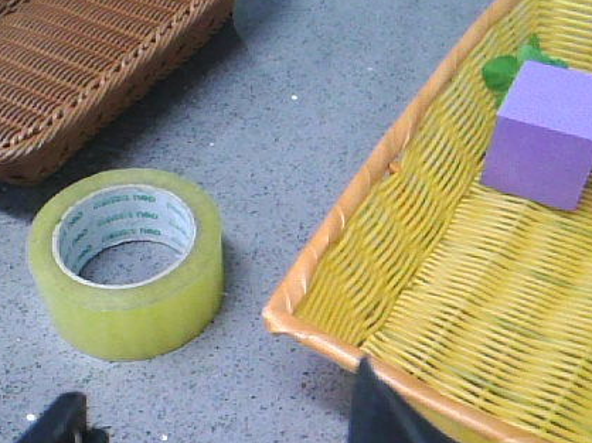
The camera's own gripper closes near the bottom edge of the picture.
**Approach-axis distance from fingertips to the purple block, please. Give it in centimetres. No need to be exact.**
around 31 cm

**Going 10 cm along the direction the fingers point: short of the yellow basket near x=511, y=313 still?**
yes

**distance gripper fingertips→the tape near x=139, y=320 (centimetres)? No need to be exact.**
around 25 cm

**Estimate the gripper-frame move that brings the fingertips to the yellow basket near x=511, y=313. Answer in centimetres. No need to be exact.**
right: 16 cm, down: 10 cm, forward: 26 cm

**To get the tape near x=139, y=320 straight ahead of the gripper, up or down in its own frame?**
down

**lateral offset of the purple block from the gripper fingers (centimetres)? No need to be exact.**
right: 20 cm

